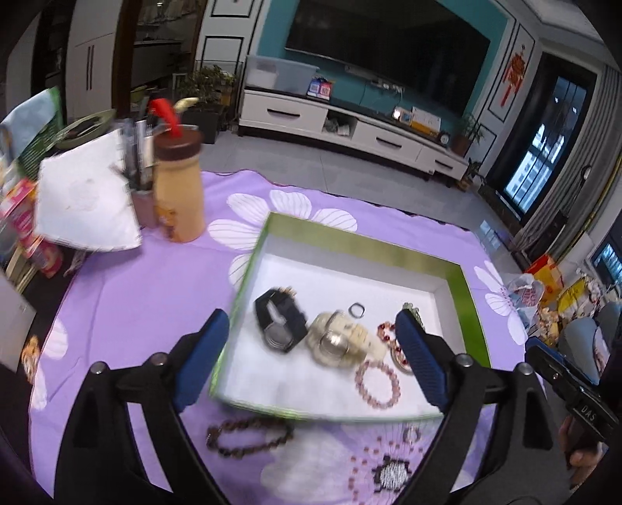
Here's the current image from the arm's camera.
Q1. Along the viewing direction, how far away is the point at <109, 248> (metres)? A rough figure will do.
A1. 0.2

Q2. how far away is the point at <232, 84> from the camera in this shot
Give it in metres. A rough figure will do.
A2. 1.4

Q3. farther from camera: the point at <255, 74> or the point at <166, 392>?
A3. point at <255, 74>

